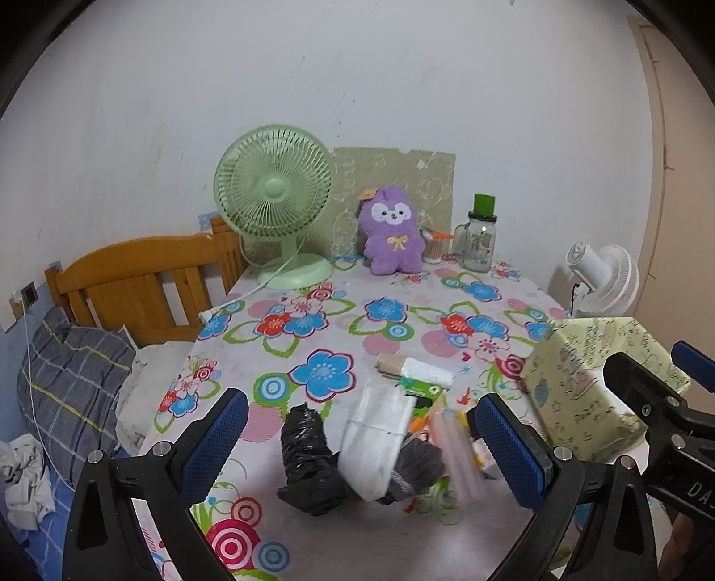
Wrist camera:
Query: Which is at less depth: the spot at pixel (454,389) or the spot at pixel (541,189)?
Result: the spot at pixel (454,389)
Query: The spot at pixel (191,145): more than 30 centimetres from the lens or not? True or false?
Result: true
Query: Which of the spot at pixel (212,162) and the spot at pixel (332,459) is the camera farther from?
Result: the spot at pixel (212,162)
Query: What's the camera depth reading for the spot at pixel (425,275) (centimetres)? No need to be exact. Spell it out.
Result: sixty centimetres
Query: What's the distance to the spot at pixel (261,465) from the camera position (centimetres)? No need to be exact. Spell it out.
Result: twenty-two centimetres
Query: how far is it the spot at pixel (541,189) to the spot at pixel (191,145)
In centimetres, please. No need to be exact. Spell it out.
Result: one hundred centimetres
